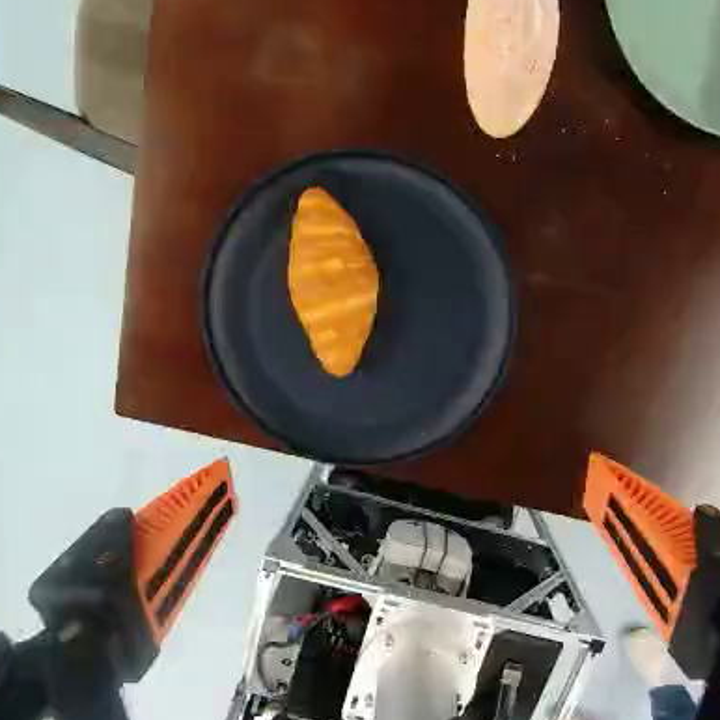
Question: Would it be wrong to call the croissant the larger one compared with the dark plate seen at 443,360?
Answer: Yes

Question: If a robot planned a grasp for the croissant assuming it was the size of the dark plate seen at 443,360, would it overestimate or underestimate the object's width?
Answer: Overestimate

